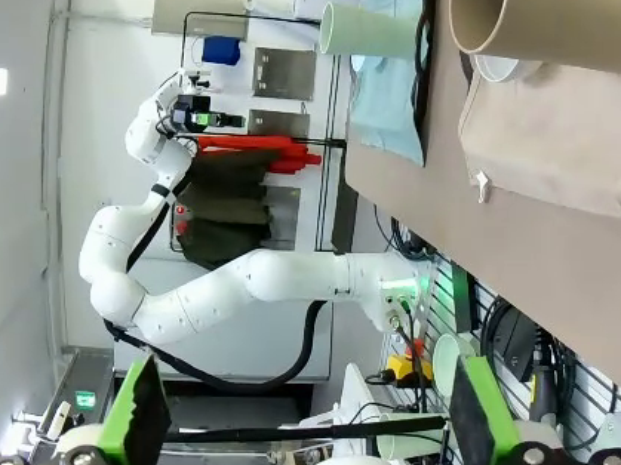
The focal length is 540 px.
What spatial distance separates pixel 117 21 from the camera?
3.86 meters

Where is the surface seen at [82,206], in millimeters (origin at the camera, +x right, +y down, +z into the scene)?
(-1949, -213, 4310)

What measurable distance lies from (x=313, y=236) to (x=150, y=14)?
2391mm

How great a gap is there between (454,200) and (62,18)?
12.538 feet

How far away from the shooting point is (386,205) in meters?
1.01

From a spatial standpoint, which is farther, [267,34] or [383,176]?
[267,34]

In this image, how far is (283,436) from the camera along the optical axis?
0.80m

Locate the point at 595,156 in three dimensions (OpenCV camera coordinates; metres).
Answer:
(0.250, -0.065, 0.424)

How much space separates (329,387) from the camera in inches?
187.10

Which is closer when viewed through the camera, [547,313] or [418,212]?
[547,313]

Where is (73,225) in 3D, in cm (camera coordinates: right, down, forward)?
(-205.1, -4.8, 434.9)

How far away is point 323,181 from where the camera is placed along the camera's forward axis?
4.73 meters

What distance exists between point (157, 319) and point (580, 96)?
0.90 metres

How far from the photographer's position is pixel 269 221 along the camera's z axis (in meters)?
4.70

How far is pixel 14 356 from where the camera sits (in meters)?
3.48

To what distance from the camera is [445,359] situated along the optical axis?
3.083ft

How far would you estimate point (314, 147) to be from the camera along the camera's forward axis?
4.55m

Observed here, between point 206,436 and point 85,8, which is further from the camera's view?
point 85,8

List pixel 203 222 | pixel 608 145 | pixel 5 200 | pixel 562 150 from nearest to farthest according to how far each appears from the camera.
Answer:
pixel 608 145
pixel 562 150
pixel 5 200
pixel 203 222

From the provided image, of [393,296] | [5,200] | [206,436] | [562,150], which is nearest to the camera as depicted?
[562,150]

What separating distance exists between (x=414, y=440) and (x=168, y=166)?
81.7 centimetres

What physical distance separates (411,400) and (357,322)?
115.00 inches

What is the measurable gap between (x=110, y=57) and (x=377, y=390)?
3.66m
